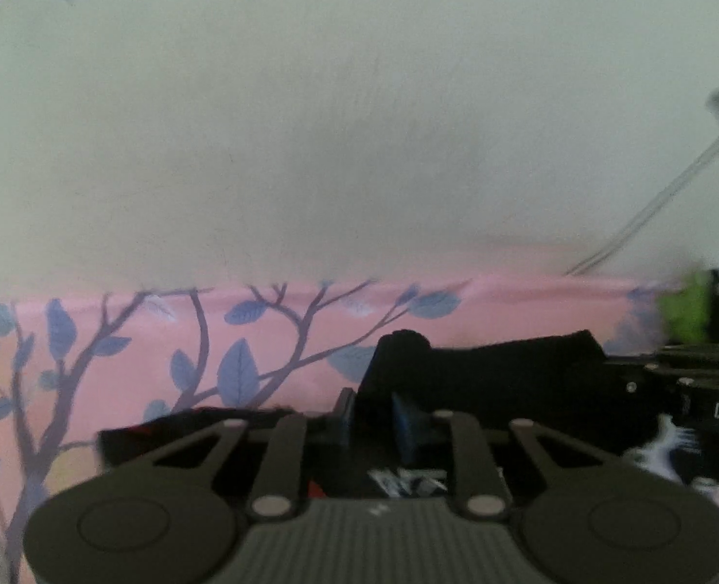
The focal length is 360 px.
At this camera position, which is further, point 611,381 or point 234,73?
point 611,381

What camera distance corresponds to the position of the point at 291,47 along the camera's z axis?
5.52 inches

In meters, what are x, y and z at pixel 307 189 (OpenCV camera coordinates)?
(-0.030, -0.059, 0.203)

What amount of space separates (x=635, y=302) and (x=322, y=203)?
33.2cm

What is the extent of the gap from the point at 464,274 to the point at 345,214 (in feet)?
0.359

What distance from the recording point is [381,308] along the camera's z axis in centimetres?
23.9

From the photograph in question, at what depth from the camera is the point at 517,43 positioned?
0.149 metres

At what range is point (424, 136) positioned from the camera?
0.624 ft

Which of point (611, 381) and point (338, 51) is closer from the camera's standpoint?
point (338, 51)

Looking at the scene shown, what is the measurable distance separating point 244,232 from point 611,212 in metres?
0.298

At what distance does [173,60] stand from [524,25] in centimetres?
17.8

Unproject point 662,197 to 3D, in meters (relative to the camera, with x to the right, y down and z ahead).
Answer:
(0.295, -0.099, 0.254)

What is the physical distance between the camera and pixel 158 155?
163mm

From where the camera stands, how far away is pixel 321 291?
240 millimetres

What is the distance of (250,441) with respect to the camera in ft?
0.290

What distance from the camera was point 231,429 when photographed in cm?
9.0

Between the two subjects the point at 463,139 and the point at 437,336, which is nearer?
the point at 463,139
